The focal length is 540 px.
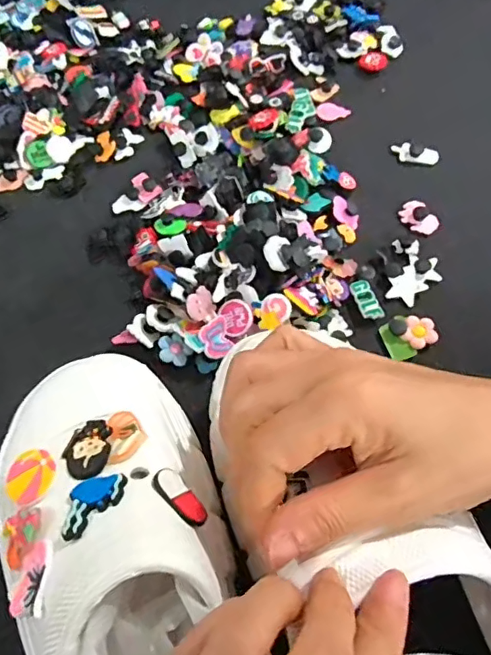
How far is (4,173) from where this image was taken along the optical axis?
0.441 meters

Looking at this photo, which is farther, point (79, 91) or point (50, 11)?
point (50, 11)

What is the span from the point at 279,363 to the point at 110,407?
9.1cm

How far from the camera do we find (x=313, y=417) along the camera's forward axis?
202mm

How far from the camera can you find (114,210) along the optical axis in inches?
16.75

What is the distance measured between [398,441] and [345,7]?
483 mm

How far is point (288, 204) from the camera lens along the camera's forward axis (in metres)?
0.409

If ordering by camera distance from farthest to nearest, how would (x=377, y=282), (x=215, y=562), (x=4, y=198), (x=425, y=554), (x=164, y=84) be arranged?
(x=164, y=84)
(x=4, y=198)
(x=377, y=282)
(x=215, y=562)
(x=425, y=554)

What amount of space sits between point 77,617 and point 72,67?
0.468m

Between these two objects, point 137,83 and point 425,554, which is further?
point 137,83

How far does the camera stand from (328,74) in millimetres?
495

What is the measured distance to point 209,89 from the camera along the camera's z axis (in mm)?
472

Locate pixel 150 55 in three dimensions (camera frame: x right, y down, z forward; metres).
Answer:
(-0.090, -0.258, 0.503)

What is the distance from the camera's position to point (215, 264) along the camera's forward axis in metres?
0.372

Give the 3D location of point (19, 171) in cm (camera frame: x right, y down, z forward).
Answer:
(-19.1, -13.2, 44.2)

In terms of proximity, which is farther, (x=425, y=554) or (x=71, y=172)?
(x=71, y=172)

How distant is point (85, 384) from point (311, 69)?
372mm

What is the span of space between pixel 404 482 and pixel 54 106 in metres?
0.432

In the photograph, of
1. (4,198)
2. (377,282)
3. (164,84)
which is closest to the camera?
(377,282)

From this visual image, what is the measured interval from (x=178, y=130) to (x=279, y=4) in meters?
0.195

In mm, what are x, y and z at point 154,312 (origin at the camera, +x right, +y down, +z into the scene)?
(-61, -10, 357)

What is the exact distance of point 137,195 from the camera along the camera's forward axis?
42.8 cm

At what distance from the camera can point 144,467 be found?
0.796 feet
